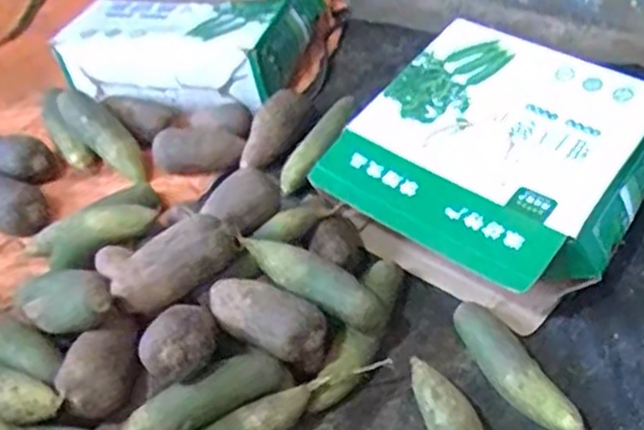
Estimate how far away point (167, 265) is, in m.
0.86
